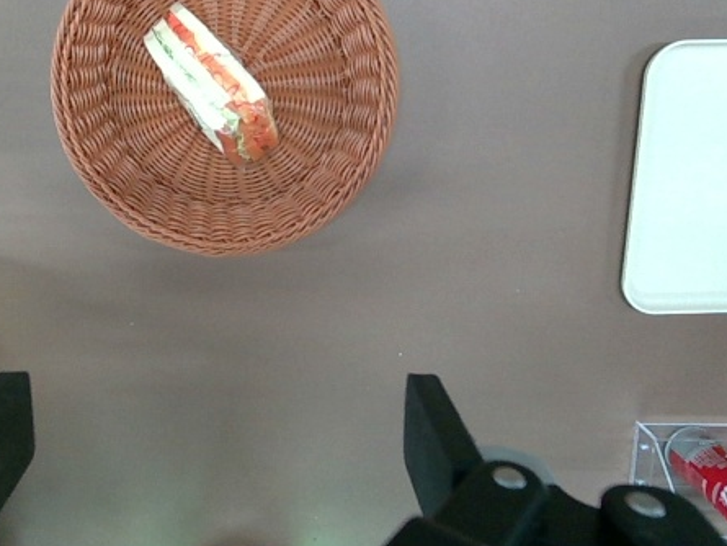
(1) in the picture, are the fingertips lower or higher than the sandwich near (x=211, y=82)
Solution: The fingertips are lower in the picture.
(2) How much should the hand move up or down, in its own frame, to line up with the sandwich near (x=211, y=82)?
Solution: Shift 7.2 cm up.
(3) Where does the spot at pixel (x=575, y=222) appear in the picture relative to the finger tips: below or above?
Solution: In the picture, the spot at pixel (x=575, y=222) is above the finger tips.
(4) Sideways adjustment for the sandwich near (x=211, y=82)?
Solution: Should be 3.1 cm left.
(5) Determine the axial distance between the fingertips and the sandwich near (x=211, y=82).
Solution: That'd be 33.7 cm.
